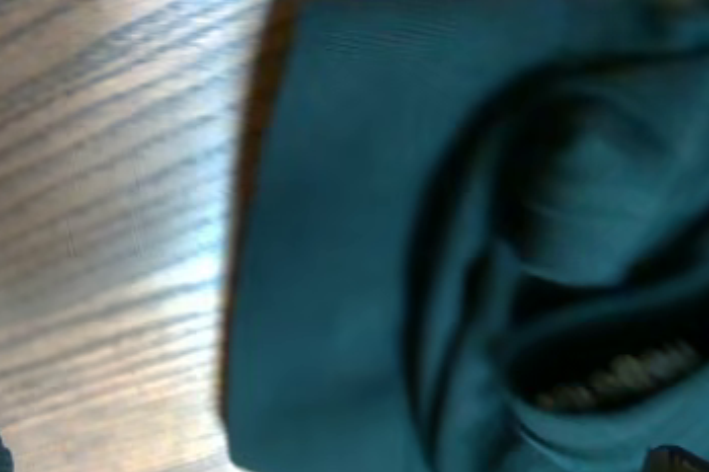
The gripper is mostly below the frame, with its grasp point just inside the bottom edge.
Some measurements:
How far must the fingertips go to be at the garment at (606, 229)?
Around 3.3 in
